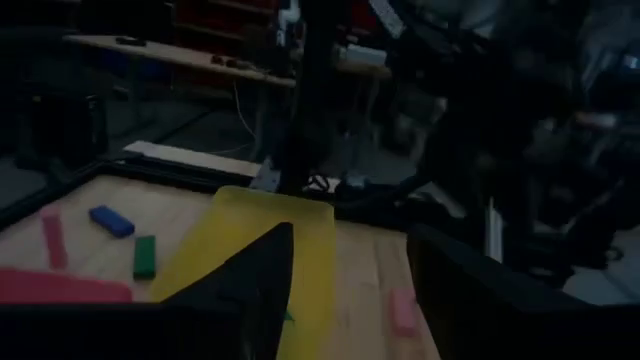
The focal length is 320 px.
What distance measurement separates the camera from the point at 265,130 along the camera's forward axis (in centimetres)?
287.4

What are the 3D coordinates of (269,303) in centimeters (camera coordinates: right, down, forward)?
(-1.2, 2.9, 7.6)

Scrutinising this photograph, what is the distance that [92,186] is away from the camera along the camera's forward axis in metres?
0.566

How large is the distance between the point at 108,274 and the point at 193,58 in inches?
104.28

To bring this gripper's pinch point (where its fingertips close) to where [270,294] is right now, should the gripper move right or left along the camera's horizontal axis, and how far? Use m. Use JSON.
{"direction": "left", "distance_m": 0.022}

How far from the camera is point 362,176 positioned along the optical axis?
2.594ft

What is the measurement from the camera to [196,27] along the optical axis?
345.4 centimetres

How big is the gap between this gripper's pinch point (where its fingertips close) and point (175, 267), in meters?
0.305

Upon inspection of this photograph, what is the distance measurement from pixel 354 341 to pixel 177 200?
39.0 centimetres

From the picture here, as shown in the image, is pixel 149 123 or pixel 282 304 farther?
pixel 149 123

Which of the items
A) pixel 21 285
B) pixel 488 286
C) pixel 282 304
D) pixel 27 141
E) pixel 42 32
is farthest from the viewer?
pixel 42 32

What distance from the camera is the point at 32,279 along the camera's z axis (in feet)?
0.965

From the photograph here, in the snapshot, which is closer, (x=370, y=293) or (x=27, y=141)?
(x=370, y=293)

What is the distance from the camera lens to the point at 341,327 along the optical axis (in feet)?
1.298

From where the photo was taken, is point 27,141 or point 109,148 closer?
point 27,141

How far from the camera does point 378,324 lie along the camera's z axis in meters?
0.412

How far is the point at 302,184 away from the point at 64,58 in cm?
382.0

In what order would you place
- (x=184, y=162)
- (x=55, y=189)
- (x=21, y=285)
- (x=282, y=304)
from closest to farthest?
1. (x=282, y=304)
2. (x=21, y=285)
3. (x=55, y=189)
4. (x=184, y=162)

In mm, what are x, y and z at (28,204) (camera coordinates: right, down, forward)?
(-436, 32, 475)

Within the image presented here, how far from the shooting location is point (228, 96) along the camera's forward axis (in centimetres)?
363.7

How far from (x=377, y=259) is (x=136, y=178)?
1.560 ft

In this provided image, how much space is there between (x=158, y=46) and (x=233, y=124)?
3.255 feet

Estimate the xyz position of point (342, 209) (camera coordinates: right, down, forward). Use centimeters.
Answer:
(3.9, 5.2, 62.6)

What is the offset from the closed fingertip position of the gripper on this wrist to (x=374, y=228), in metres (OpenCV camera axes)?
(0.090, 0.069, 0.513)

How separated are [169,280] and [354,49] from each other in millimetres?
2373

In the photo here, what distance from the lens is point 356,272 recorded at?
496mm

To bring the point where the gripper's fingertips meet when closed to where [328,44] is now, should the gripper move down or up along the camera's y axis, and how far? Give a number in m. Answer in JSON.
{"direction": "up", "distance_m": 0.241}
